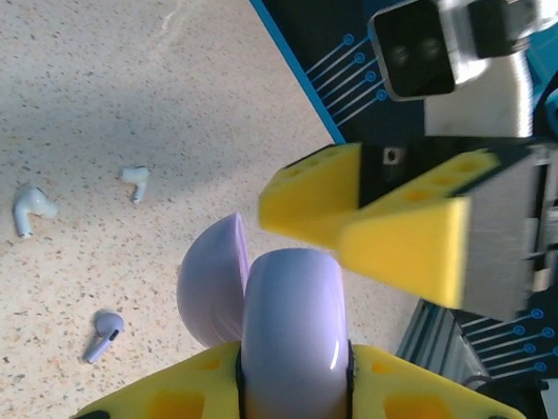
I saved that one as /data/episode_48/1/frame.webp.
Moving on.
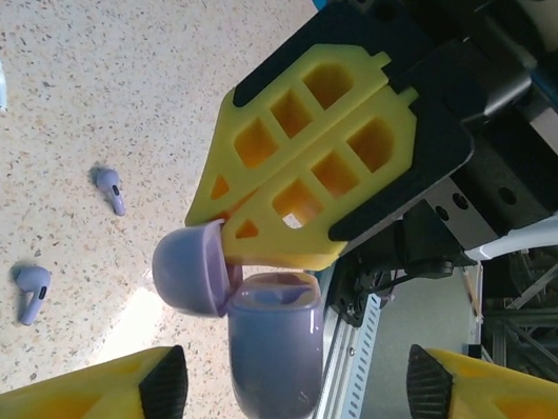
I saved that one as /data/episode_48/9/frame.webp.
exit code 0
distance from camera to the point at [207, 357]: 331 mm
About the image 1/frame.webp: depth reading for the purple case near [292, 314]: 71 mm
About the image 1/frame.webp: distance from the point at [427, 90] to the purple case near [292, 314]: 150 mm
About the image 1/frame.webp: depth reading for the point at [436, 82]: 180 mm
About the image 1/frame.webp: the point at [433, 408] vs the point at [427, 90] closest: The point at [433, 408]
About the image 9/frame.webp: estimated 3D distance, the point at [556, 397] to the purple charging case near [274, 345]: 50 mm
